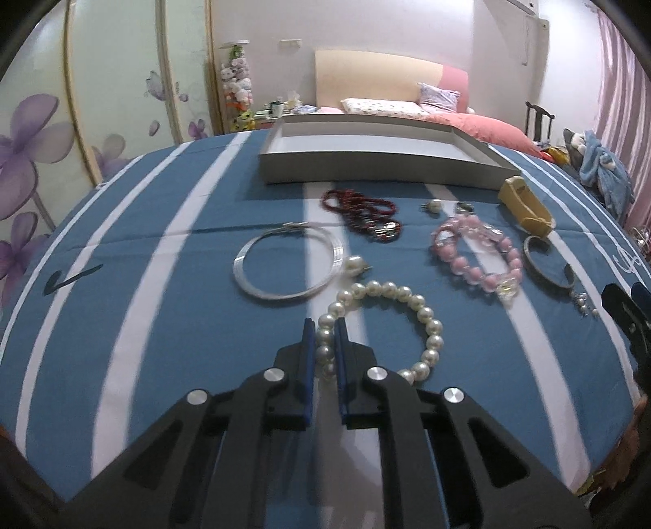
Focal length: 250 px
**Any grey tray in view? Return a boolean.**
true

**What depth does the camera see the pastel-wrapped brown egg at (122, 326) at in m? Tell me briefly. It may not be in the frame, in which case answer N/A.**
N/A

